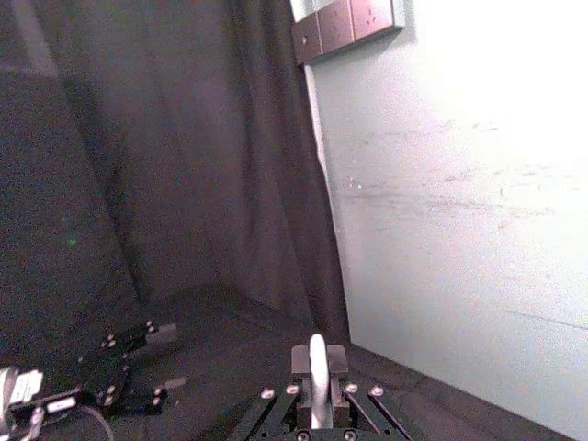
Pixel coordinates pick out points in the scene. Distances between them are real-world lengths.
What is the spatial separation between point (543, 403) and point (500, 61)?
1.988 ft

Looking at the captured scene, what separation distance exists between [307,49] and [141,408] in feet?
2.421

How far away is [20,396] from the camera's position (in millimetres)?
331

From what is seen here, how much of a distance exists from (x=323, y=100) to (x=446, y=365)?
658 mm

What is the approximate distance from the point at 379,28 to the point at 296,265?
1.851 feet

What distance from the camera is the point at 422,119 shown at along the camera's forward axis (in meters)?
0.680

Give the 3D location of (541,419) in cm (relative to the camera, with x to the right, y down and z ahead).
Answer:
(45.9, 36.8, 66.5)

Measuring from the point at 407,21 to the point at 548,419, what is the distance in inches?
30.27

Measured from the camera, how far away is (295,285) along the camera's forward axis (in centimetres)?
94.5

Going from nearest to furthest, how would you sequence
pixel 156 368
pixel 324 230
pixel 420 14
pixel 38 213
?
pixel 156 368
pixel 420 14
pixel 38 213
pixel 324 230

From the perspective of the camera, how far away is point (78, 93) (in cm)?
68.4

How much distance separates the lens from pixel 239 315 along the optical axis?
0.699m

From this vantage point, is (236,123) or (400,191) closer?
(400,191)

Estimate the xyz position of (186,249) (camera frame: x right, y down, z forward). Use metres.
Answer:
(-0.251, 0.067, 0.852)

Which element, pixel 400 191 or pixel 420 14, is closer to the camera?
pixel 420 14

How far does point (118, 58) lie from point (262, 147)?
1.130 feet

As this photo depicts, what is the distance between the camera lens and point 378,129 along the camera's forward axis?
75.7 centimetres

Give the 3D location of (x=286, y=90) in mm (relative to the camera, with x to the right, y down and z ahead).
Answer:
(-17, -303, 837)

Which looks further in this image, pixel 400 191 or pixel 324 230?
pixel 324 230

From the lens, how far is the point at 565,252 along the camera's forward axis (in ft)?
1.847

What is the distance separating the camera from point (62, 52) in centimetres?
66.1

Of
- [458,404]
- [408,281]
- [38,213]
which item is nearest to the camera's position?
[458,404]

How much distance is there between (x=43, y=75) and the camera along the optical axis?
0.651m
